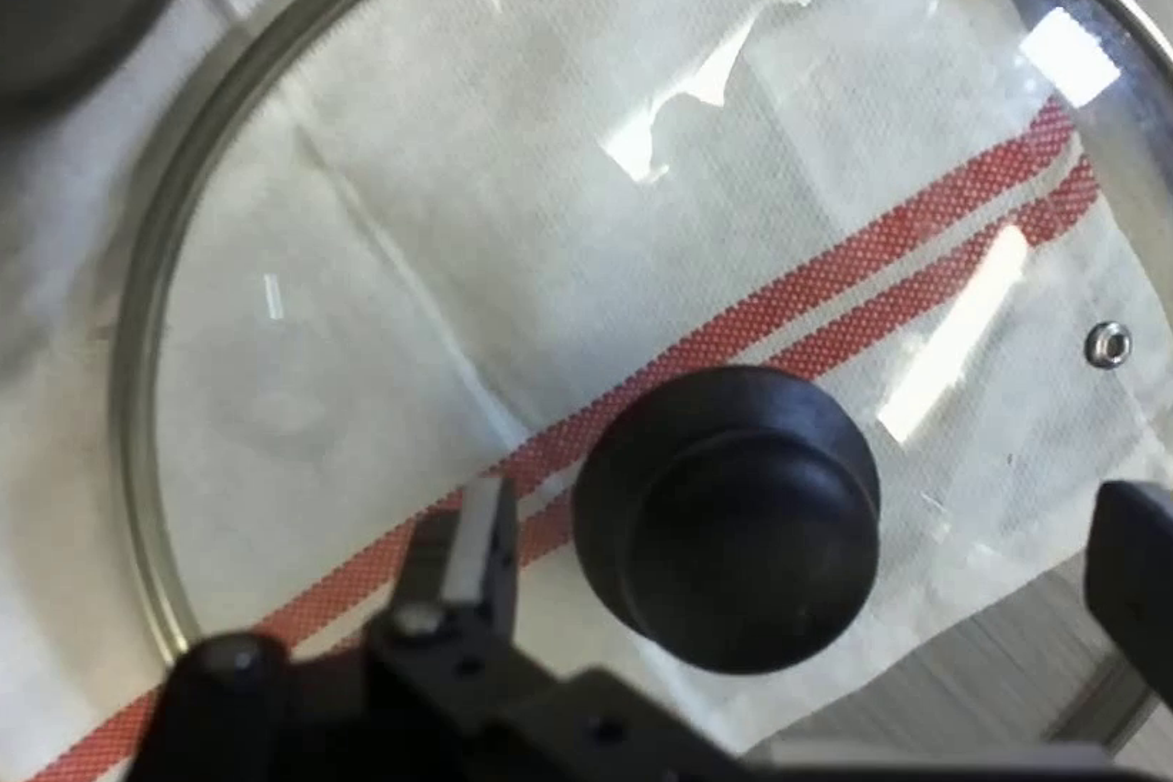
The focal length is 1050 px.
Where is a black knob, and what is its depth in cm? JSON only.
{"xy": [729, 474], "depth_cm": 17.6}
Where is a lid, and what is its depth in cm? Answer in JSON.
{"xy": [652, 131], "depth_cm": 21.4}
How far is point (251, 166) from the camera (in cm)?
21.2
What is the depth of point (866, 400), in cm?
23.1
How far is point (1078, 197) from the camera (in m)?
0.22
